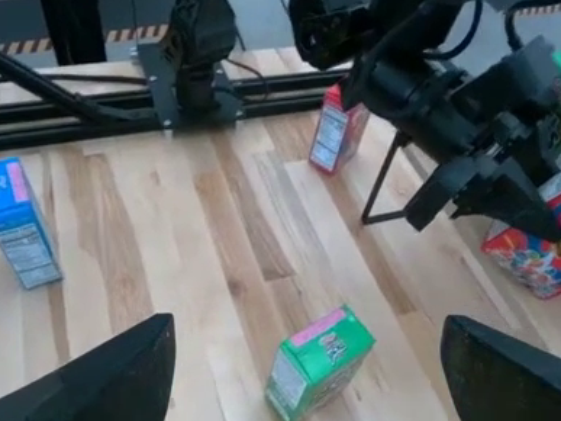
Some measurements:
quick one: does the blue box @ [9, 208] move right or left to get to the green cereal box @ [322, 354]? Right
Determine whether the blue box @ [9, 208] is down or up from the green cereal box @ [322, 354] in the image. Up
